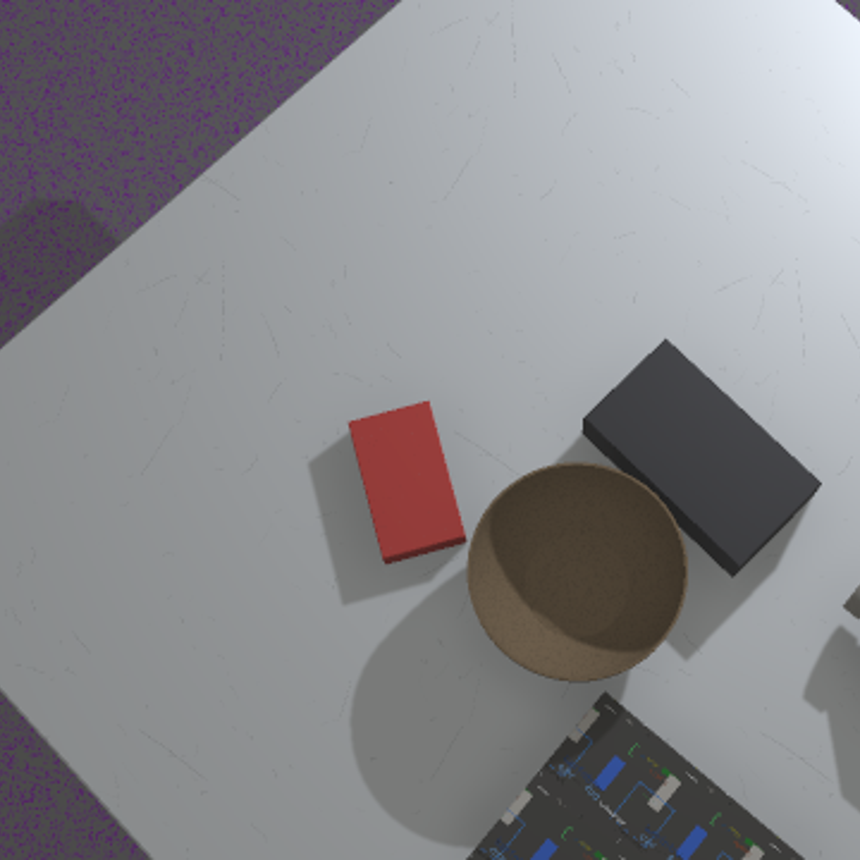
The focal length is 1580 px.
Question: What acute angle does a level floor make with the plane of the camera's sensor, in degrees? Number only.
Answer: 16

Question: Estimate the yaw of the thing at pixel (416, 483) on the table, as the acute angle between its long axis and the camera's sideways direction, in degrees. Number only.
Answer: 76

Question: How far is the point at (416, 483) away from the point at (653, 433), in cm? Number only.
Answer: 16.6

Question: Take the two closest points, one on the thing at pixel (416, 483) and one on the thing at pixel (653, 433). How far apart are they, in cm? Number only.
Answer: 9.8

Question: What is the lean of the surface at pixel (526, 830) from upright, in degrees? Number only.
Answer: 90

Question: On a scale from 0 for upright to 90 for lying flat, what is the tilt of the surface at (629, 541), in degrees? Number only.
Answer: 48

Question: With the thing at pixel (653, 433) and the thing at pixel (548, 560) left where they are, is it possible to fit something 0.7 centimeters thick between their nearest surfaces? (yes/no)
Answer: Yes

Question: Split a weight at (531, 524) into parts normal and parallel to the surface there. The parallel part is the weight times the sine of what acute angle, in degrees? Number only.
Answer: 45

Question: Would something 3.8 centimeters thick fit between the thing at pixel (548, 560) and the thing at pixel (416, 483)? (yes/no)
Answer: No

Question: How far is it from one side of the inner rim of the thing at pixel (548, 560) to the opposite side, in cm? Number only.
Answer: 14.0

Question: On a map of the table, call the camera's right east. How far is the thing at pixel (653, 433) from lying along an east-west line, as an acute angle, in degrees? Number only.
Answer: 46

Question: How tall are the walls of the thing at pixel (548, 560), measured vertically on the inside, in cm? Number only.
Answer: 6.1

